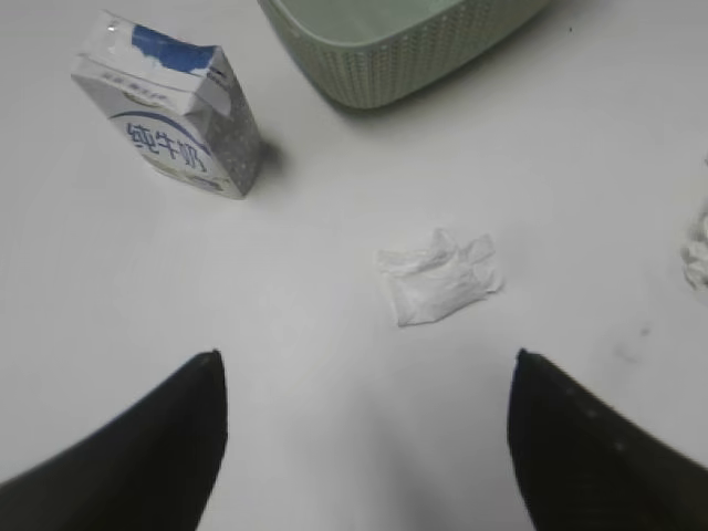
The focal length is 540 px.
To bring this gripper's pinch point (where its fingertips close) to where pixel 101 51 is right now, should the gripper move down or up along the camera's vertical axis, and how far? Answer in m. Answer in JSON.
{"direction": "up", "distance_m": 0.123}

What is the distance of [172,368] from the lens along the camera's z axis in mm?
311

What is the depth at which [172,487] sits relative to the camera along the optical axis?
0.091m

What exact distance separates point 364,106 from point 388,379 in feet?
0.538

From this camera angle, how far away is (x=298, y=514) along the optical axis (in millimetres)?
285

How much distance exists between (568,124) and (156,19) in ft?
0.951

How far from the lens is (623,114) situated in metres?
0.346

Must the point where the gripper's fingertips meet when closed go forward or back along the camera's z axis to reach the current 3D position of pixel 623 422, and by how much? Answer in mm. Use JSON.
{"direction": "back", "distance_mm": 31}

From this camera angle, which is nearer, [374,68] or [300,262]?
[374,68]

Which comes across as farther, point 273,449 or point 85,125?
point 85,125

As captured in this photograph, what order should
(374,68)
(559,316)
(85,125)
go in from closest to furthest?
(374,68)
(559,316)
(85,125)

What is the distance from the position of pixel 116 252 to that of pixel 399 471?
21.0 cm

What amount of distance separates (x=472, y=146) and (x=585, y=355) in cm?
14.1

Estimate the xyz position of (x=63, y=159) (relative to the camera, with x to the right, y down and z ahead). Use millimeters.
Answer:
(-190, -58, 355)

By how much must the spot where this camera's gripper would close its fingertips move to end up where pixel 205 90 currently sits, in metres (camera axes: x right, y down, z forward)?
(-0.070, -0.104, 0.124)

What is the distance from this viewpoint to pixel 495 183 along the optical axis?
1.103 feet

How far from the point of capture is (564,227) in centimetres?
32.5

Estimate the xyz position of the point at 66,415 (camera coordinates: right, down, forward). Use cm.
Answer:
(-16.2, 9.2, 30.6)

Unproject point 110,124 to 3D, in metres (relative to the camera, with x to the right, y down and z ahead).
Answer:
(-0.163, -0.083, 0.361)

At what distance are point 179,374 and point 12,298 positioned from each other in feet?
0.924

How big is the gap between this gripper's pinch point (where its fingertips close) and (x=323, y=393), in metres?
0.190

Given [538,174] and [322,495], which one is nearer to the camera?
[322,495]

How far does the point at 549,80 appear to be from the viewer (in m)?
0.356

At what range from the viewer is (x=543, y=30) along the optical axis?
1.209 ft

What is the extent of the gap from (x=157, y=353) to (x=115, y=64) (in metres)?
0.158

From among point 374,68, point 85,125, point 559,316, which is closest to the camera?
point 374,68

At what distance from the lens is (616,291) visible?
31.2 cm
